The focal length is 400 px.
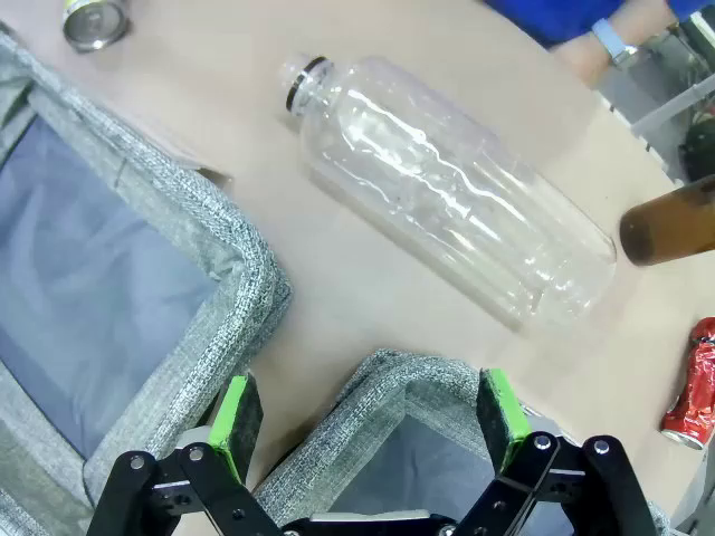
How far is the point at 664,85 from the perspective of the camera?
1299mm

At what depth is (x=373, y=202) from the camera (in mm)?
264

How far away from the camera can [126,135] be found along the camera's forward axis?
160 millimetres

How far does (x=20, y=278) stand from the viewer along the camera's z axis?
22.2 cm

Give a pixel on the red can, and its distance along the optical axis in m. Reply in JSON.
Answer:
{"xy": [693, 385], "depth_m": 0.273}

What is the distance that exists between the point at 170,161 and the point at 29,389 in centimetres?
20.8

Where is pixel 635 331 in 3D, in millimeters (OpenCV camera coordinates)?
(241, 48, 294)

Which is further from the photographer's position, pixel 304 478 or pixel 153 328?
pixel 153 328

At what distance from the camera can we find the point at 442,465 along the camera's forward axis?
0.25 meters

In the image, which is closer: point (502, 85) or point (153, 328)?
point (153, 328)

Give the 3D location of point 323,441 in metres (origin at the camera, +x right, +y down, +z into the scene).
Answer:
(-0.015, 0.074, 0.170)

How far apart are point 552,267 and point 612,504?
0.577 feet

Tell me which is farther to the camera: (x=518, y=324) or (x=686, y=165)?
(x=686, y=165)

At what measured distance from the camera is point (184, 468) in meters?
0.09

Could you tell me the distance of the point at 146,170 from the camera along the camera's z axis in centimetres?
16.1

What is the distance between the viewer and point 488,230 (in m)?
0.22

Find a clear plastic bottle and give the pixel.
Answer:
(447,190)

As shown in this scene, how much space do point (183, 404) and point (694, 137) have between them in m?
1.96

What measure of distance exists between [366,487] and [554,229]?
19.8 cm
